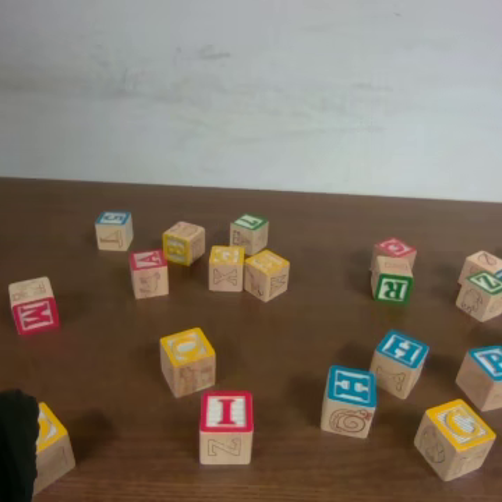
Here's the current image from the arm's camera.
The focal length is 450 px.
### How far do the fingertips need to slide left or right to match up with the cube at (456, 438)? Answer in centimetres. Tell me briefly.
Just about 11.4 cm to the right.

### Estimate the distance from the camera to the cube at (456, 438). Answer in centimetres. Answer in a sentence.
It's 25.9 cm away.

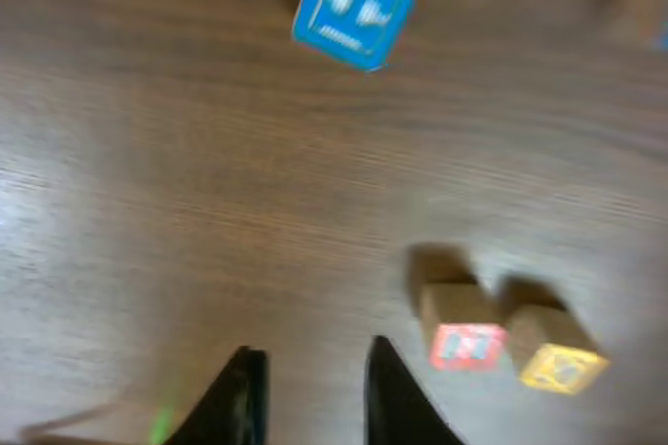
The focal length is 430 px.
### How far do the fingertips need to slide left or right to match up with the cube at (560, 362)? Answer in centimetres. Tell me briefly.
Just about 13.0 cm to the right.

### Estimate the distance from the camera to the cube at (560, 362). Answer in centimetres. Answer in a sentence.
It's 21.2 cm away.

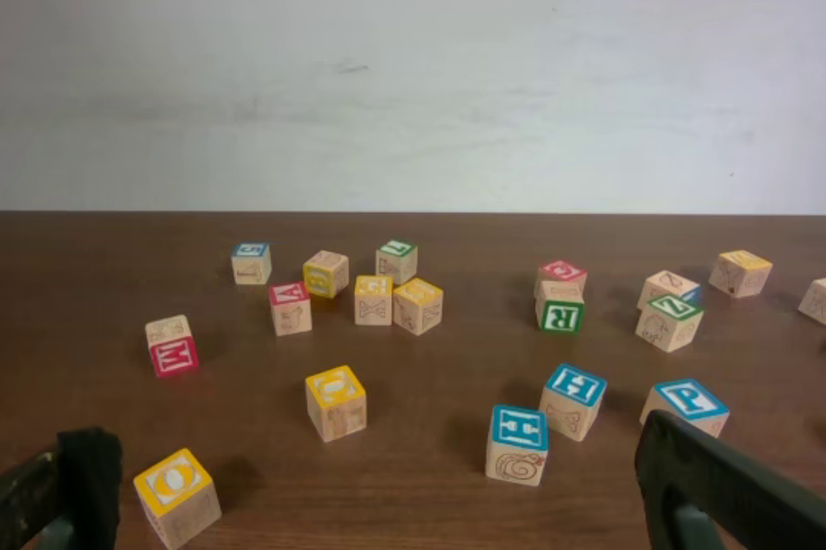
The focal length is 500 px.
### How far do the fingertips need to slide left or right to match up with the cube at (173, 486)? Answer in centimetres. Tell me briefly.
Just about 9.6 cm to the left.

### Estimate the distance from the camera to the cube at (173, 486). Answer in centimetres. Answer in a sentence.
It's 25.3 cm away.

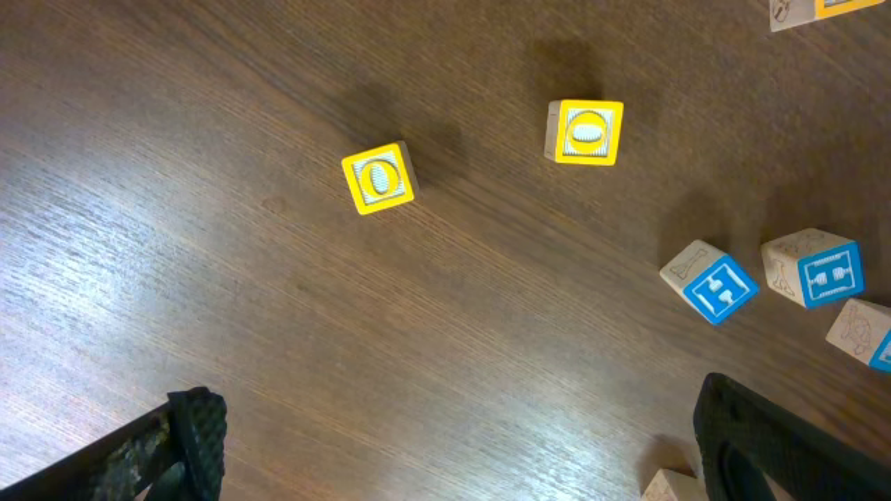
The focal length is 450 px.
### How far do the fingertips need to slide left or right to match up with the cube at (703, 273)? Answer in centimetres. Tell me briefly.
Just about 13.7 cm to the right.

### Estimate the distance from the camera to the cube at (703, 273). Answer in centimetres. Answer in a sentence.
It's 23.8 cm away.

